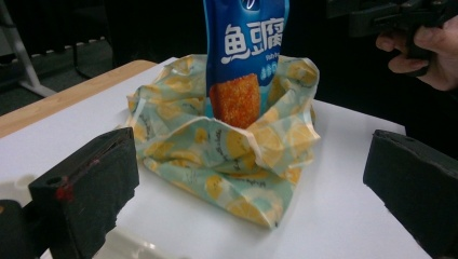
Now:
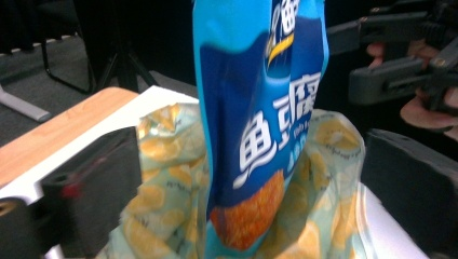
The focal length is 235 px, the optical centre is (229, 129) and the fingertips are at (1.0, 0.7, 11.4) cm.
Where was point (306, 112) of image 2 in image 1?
[275, 45]
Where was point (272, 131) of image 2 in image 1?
[247, 41]
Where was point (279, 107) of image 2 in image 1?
[251, 27]
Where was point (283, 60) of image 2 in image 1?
[253, 0]
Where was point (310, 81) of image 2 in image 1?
[276, 22]
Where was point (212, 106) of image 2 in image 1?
[209, 4]
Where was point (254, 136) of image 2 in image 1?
[234, 38]
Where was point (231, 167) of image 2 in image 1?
[219, 47]
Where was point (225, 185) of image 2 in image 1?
[216, 57]
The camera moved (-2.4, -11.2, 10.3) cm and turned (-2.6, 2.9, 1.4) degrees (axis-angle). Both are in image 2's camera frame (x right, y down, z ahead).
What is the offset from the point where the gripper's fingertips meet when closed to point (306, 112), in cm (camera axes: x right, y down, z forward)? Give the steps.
Match in image 1: (275, 45)
Lens distortion: small
Corrected for the turn = (275, 45) rotated by (2.6, -2.9, -1.4) degrees = (261, 33)
Parallax in y = 33 − 112 = -79 px
Pixels from centre = 33 − 129 = -96 px
Depth = (focal length × move down − pixels from centre × move ahead) ÷ parallax = (235 × (-11.2) − (-96) × 10.3) ÷ (-79) = (-2632 − (-988.8)) ÷ (-79) = -1643.2 ÷ (-79) = 20.8 cm
Right of the camera = (x − centre x) × depth ÷ focal length = (306 − 229) × 20.8 ÷ 235 = 6.8 cm
Down from the camera = (y − centre y) × depth ÷ focal length = (112 − 129) × 20.8 ÷ 235 = -1.5 cm
From the fingertips = (right, down, depth) − fingertips = (6.8, -1.5, 20.8) − (1.0, 0.7, 11.4) = (5.8, -2.2, 9.4) cm
Between the fingers? no
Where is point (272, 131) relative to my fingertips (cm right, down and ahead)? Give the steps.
Match in image 1: (247, 41)
Lens distortion: small
Corrected for the turn = (247, 41) rotated by (2.6, -2.9, -1.4) degrees = (233, 29)
Parallax in y = 29 − 131 = -102 px
Pixels from centre = 29 − 129 = -100 px
Depth = (focal length × move down − pixels from centre × move ahead) ÷ parallax = (235 × (-11.2) − (-100) × 10.3) ÷ (-102) = (-2632 − (-1030)) ÷ (-102) = -1602 ÷ (-102) = 15.7 cm
Right of the camera = (x − centre x) × depth ÷ focal length = (272 − 229) × 15.7 ÷ 235 = 2.9 cm
Down from the camera = (y − centre y) × depth ÷ focal length = (131 − 129) × 15.7 ÷ 235 = 0.1 cm
From the fingertips = (right, down, depth) − fingertips = (2.9, 0.1, 15.7) − (1.0, 0.7, 11.4) = (1.9, -0.6, 4.3) cm
Between the fingers? no
